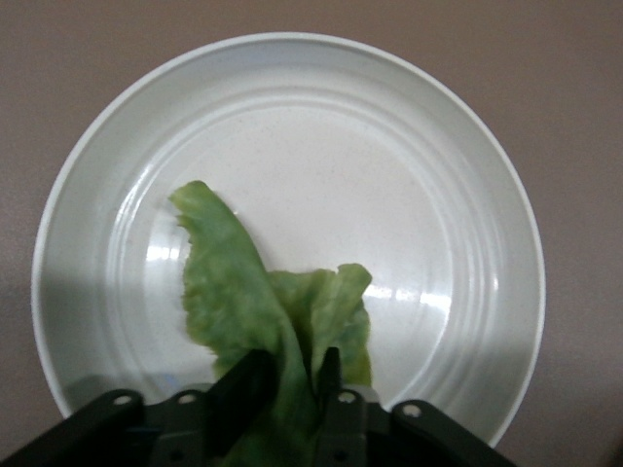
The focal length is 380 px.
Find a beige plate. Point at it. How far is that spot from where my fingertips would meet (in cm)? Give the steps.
Where the fingertips would meet: at (290, 380), depth ≈ 16.4 cm
Beige plate: at (467, 175), depth ≈ 17.7 cm
Ahead = object depth − fingertip depth = 17.7 − 16.4 = 1.3 cm
Right of the fingertips ≈ 8.2 cm
Down from the fingertips ≈ -9.1 cm
Total distance = √(ahead² + right² + down²) = √(1.3² + 8.2² + (-9.1)²) = 12.3 cm
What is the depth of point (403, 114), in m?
0.18
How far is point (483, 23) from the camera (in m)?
0.21
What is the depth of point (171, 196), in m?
0.16
